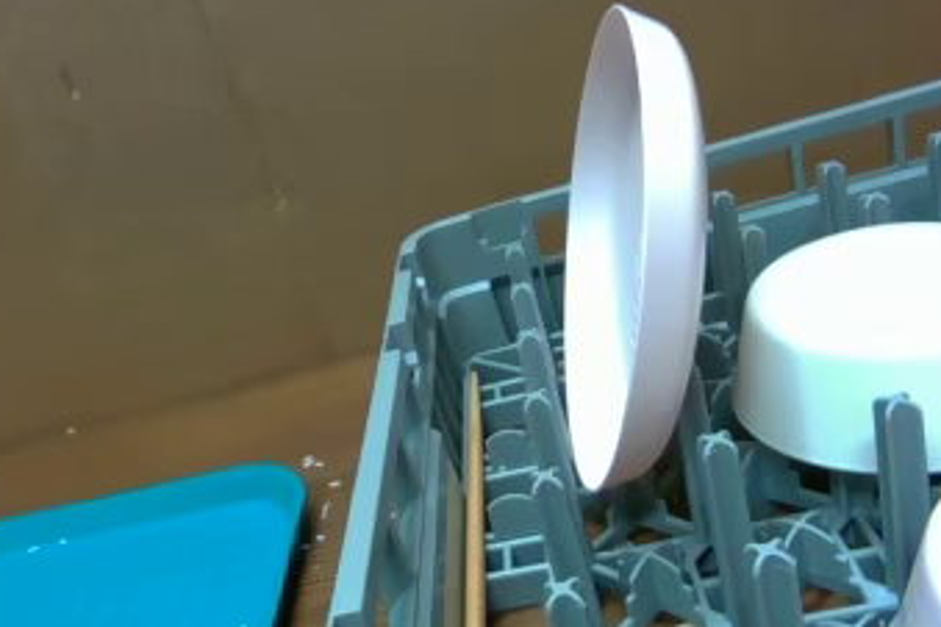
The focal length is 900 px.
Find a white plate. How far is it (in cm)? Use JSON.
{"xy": [631, 403], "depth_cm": 28.4}
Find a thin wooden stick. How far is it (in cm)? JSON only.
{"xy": [476, 428], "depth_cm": 46.7}
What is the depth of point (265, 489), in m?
0.50
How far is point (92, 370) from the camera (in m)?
0.67
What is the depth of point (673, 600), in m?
0.32
